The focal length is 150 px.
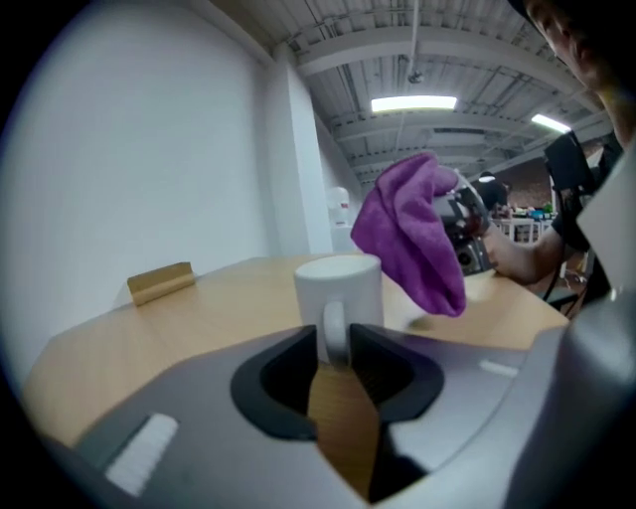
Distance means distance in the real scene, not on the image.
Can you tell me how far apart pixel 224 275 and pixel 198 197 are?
0.395m

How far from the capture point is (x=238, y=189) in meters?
0.763

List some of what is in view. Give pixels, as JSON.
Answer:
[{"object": "mug", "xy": [340, 281]}, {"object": "cloth", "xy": [407, 234]}]

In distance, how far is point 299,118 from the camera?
976 mm

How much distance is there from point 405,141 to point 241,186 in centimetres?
442.9

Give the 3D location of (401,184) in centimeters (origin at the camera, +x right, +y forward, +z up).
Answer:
(6.6, 11.6, 6.0)

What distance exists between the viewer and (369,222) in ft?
0.441

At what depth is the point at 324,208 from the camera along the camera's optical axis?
136.3 cm

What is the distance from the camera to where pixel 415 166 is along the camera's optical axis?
106 millimetres

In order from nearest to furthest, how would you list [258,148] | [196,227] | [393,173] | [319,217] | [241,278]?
[393,173] < [241,278] < [196,227] < [258,148] < [319,217]

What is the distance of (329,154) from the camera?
2477 millimetres

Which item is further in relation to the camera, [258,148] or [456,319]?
[258,148]

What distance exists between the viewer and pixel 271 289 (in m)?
0.339

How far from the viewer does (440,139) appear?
2.515 metres

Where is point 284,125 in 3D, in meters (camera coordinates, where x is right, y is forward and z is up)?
(-0.305, 0.893, 0.944)

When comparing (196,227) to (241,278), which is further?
(196,227)

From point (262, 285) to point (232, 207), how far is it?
59.9cm

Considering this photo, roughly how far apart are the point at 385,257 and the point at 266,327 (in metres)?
0.188
